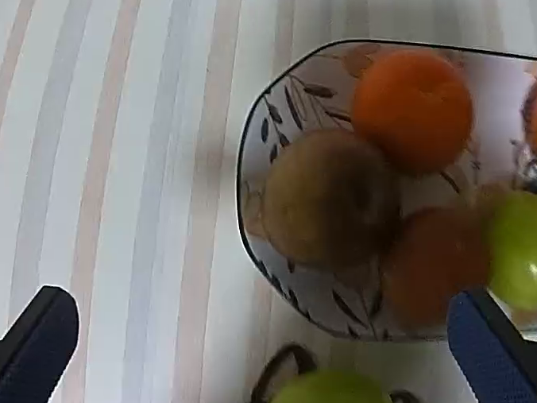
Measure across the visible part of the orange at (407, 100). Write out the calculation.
Physical span ≈ 6.1 cm
Edges: (369, 66), (462, 150)
Apparent span = sqrt((462 - 369)^2 + (150 - 66)^2) = 125 px
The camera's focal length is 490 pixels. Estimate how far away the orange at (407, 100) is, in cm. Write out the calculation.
Depth = focal length * physical span / apparent span = 490 * 6.1 / 125 = 23.9 cm
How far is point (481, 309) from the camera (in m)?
0.10
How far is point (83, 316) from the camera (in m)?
0.25
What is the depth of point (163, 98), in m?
0.28
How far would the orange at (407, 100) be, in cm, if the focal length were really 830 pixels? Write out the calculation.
Depth = focal length * physical span / apparent span = 830 * 6.1 / 125 = 40.5 cm
